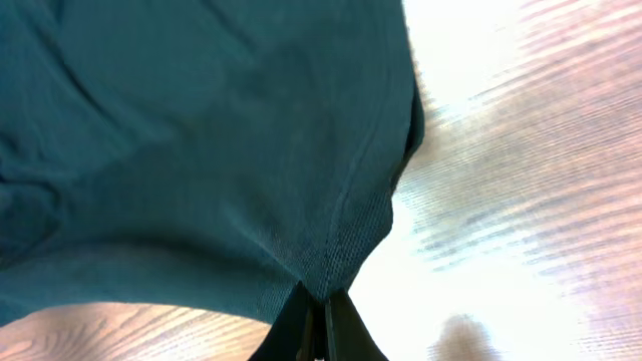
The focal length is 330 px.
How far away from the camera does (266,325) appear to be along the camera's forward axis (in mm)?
361

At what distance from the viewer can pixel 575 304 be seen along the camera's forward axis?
258 millimetres

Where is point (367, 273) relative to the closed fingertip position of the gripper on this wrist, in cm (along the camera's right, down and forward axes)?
(4.7, 5.5, 21.5)

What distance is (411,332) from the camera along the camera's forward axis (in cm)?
30.8

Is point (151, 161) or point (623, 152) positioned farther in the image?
point (151, 161)

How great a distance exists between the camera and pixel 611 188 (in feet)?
0.773

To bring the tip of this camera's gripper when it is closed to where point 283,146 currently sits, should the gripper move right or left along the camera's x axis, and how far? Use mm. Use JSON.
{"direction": "left", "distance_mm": 28}

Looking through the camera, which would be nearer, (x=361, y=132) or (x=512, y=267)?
(x=361, y=132)

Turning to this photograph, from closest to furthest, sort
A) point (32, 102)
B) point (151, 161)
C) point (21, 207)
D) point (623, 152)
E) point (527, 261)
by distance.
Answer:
point (623, 152), point (527, 261), point (151, 161), point (32, 102), point (21, 207)

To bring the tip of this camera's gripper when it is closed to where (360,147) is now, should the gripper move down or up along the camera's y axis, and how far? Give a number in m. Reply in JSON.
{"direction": "up", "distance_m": 0.058}

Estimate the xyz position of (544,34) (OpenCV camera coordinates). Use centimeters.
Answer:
(16.1, -10.3, 23.0)

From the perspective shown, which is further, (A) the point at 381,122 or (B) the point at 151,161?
(B) the point at 151,161

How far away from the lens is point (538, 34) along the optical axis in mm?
231

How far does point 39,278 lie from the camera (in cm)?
34.8

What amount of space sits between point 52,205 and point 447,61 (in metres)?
0.414

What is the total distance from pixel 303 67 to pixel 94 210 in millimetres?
260

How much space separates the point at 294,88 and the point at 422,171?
0.127 m

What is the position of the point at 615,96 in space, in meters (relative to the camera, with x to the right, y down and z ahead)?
(0.207, -0.057, 0.224)

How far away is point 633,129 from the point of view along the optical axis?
0.225 meters

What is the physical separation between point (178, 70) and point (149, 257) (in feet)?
0.588

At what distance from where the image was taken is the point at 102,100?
0.305 meters

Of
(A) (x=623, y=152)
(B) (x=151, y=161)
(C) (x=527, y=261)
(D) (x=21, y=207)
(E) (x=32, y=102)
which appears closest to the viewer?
(A) (x=623, y=152)

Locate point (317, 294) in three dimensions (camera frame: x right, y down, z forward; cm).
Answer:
(0.0, 2.9, 8.2)

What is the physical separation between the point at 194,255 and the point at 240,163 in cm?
10.1

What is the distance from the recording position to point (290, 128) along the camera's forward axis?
0.857 ft

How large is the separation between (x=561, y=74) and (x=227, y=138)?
0.260 meters

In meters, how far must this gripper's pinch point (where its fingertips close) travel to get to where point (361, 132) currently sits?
0.171
